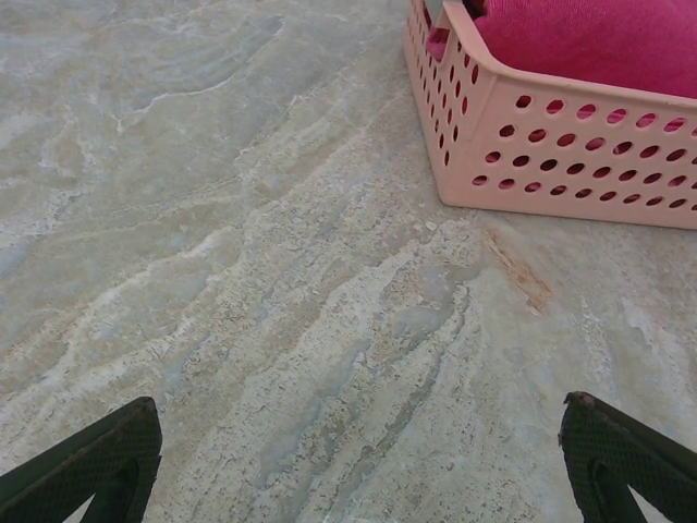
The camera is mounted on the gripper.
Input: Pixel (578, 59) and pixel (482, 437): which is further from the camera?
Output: Pixel (578, 59).
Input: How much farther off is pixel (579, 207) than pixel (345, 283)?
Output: 4.3 cm.
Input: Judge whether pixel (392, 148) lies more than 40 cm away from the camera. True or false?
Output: False.
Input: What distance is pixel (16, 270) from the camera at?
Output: 17.0 cm.
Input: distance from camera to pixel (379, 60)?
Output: 32.6 cm.
